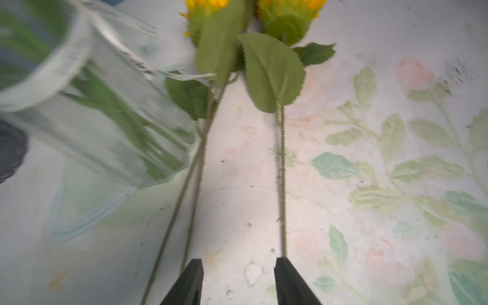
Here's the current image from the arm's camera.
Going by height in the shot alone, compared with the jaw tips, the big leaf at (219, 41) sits higher.
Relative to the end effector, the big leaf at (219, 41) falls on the left.
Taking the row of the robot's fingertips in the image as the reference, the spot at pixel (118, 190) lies above it.
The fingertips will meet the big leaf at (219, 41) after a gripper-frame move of 2.0 cm left, 11.2 cm up and 14.5 cm forward.
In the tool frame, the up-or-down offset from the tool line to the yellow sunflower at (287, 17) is 13.5 cm up.
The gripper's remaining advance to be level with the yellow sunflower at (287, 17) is 16.3 cm.
